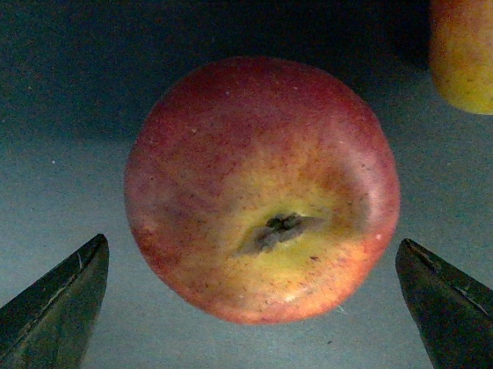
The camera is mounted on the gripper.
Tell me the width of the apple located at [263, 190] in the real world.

The real width of the apple located at [263, 190] is roughly 6.7 cm.

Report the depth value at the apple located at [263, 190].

In this image, the depth of the apple located at [263, 190] is roughly 7.6 cm.

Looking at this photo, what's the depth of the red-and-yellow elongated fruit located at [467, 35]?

From the lens, the red-and-yellow elongated fruit located at [467, 35] is about 10.2 cm away.

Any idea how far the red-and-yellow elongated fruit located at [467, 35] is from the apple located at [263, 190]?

The distance separating the red-and-yellow elongated fruit located at [467, 35] and the apple located at [263, 190] is roughly 8.1 cm.

